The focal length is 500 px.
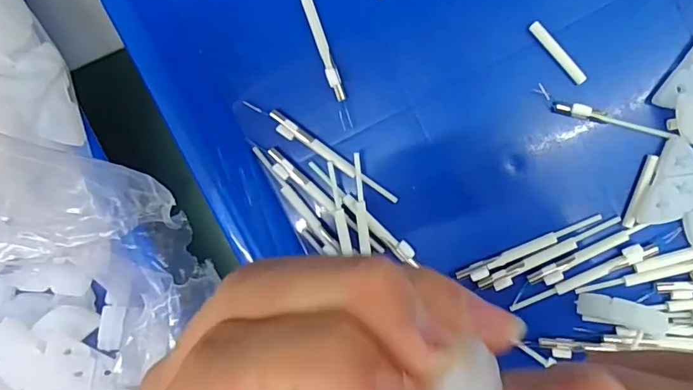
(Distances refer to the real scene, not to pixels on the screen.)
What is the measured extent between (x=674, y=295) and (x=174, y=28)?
0.815ft

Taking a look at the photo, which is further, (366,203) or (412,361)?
(366,203)

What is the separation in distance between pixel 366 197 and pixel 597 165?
0.11 meters

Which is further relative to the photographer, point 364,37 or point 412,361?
point 364,37

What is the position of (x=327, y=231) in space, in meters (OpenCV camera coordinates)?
(-0.008, 0.017, 0.235)

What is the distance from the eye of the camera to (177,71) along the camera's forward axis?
0.732 ft

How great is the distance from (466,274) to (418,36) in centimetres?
11.0

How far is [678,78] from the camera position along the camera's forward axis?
191mm

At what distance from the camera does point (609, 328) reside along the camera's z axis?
21.6cm

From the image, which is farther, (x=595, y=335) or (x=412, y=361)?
(x=595, y=335)

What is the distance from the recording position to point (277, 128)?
0.754 ft

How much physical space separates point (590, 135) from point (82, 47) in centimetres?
24.1

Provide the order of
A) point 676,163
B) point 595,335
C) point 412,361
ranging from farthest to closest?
point 595,335 → point 676,163 → point 412,361

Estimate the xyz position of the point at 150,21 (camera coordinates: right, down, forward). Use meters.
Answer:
(-0.081, -0.073, 0.219)

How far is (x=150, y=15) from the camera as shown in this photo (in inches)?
8.61

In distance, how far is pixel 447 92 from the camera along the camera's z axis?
221 mm

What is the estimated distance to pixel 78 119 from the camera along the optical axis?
0.715 feet

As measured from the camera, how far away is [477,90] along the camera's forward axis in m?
0.22

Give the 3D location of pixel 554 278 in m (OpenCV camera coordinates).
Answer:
(0.094, 0.038, 0.215)

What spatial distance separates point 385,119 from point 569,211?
0.308 ft

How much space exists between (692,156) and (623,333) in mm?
84

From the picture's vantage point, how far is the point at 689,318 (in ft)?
0.68

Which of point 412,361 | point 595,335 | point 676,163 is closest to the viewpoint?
point 412,361
